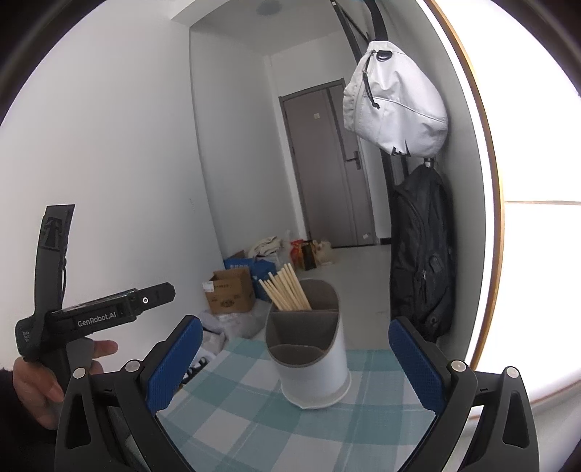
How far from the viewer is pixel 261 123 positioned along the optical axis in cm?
209.2

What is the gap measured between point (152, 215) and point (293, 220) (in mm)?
1818

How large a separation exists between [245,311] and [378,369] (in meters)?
1.037

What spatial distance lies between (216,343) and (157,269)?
0.512 m

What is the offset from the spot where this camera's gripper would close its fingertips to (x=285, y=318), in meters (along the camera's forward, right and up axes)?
(0.190, -0.018, -0.062)

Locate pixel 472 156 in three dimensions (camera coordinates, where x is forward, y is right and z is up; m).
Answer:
(0.238, 0.265, 0.144)

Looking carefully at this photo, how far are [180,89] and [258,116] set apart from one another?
3.528ft

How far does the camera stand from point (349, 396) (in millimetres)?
288

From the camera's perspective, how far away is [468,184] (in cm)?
28.4

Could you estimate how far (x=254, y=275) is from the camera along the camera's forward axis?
1.430 m

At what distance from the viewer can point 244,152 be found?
1812 mm

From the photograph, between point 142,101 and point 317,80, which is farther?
point 317,80

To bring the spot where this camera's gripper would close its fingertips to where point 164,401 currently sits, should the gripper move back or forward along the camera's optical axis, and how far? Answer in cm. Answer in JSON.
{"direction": "back", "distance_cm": 7.0}

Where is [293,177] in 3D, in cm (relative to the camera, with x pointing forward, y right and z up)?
(259.9, -4.4, 89.3)

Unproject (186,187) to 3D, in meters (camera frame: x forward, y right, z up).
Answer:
(1.224, -0.683, 0.400)

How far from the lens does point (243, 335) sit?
3.728 feet

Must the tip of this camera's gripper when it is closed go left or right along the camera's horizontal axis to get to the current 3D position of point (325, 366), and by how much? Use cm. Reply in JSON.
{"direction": "right", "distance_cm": 3.4}

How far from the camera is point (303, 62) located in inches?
80.68

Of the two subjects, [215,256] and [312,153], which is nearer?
[215,256]

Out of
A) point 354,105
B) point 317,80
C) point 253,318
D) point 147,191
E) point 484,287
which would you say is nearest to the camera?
point 484,287

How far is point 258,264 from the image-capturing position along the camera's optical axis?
155.2cm

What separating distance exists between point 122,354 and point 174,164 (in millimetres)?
1101

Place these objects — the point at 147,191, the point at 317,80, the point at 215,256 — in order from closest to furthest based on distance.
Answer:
the point at 147,191 → the point at 215,256 → the point at 317,80

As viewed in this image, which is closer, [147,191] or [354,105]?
[354,105]

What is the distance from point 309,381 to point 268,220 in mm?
1962

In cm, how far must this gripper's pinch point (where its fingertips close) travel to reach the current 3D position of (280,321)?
20.7

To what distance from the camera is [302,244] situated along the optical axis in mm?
2114
